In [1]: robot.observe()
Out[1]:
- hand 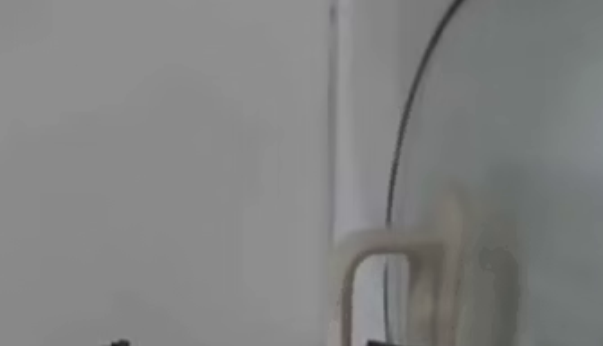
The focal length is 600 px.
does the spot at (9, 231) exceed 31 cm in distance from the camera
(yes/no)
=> yes
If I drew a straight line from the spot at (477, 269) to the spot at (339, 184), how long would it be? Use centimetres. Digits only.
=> 27.5
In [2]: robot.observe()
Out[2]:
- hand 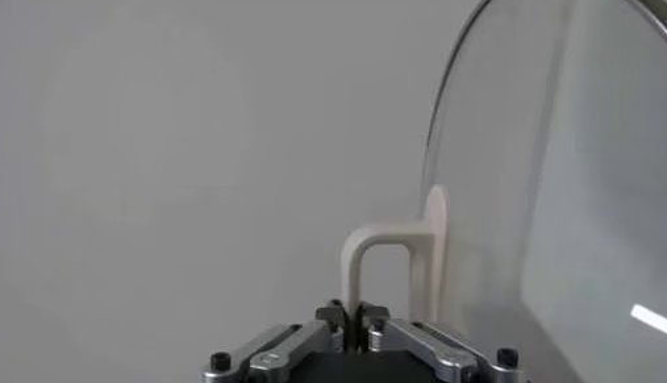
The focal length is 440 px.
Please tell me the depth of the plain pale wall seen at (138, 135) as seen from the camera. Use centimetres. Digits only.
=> 51.5
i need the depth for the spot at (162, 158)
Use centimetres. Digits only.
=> 52.1
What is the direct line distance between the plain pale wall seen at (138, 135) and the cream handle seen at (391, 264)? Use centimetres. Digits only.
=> 34.6
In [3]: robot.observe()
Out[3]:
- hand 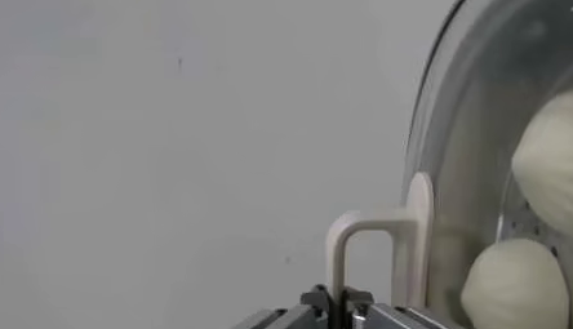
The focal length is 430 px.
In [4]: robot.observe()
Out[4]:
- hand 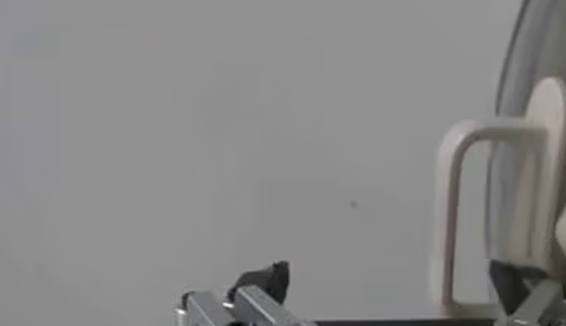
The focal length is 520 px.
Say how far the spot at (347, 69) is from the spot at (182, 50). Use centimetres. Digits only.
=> 16.1
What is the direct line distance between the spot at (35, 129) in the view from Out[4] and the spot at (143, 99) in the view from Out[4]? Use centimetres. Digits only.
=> 11.7
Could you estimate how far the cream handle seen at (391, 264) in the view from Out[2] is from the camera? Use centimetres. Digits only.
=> 54.6
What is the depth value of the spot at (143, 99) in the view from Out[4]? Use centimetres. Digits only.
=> 53.2
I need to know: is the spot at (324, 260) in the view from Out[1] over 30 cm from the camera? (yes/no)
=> yes
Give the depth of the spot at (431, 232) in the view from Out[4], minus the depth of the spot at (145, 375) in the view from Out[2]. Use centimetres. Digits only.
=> -8.3
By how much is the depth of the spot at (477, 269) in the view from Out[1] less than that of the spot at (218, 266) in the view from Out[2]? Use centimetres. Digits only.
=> 28.4
